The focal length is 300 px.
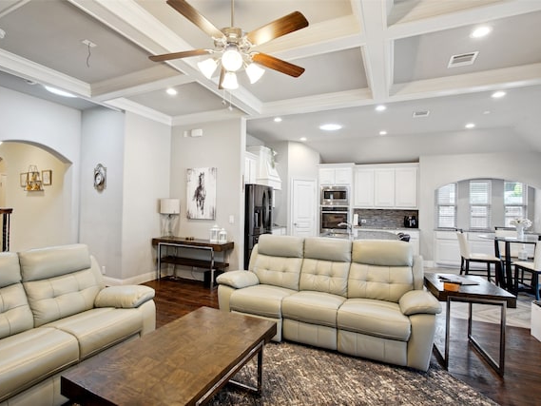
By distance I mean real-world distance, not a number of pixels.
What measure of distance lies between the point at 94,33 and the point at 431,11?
120 inches

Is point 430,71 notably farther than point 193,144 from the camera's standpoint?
No

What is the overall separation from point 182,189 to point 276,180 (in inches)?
81.9

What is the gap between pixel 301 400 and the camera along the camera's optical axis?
2.17m

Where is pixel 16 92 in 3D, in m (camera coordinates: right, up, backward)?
(-3.79, 1.65, -4.34)

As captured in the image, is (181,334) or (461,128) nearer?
(181,334)

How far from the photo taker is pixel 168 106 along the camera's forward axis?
510 centimetres

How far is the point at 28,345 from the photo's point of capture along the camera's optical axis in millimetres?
1901

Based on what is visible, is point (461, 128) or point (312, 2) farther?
point (461, 128)

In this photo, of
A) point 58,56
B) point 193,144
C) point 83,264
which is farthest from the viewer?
point 193,144

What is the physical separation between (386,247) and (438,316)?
148 centimetres

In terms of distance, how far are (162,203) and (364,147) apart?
16.1ft

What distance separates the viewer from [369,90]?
13.9 feet

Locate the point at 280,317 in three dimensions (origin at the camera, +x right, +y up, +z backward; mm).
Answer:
(93, -1148, -3029)

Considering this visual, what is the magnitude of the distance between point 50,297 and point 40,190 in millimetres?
4361

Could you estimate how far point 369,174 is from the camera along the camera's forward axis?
25.9 ft

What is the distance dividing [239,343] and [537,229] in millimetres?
7808

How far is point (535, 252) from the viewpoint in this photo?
457 cm

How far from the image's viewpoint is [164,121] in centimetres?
562

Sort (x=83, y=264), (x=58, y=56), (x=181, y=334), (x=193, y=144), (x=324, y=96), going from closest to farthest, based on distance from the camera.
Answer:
(x=181, y=334) → (x=83, y=264) → (x=58, y=56) → (x=324, y=96) → (x=193, y=144)

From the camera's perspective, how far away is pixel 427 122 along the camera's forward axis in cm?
569

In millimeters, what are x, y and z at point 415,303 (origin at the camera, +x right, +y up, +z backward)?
(1252, -869, -2641)

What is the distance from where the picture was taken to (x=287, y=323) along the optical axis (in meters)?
3.03
